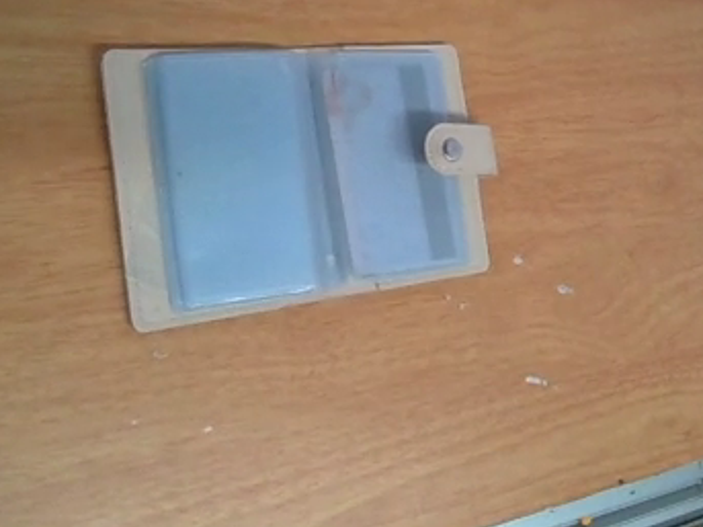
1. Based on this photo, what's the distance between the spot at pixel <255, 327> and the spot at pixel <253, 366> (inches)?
0.6 inches
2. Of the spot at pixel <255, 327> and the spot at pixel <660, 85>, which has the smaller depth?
The spot at pixel <255, 327>
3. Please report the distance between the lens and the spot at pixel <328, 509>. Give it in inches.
12.9 inches
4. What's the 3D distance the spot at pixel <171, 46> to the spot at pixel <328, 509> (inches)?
7.6 inches
